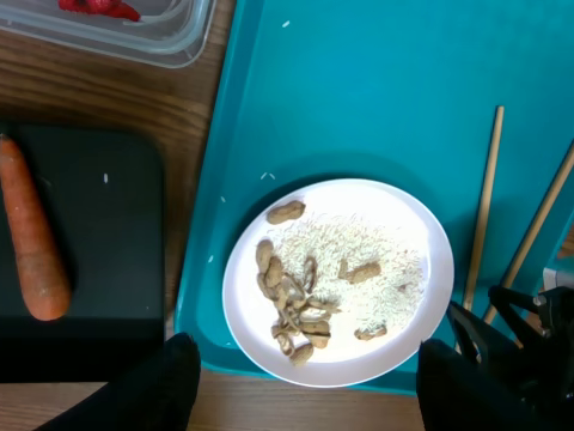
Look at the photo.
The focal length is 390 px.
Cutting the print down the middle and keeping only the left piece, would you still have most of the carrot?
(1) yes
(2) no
1
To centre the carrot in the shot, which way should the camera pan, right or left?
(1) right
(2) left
2
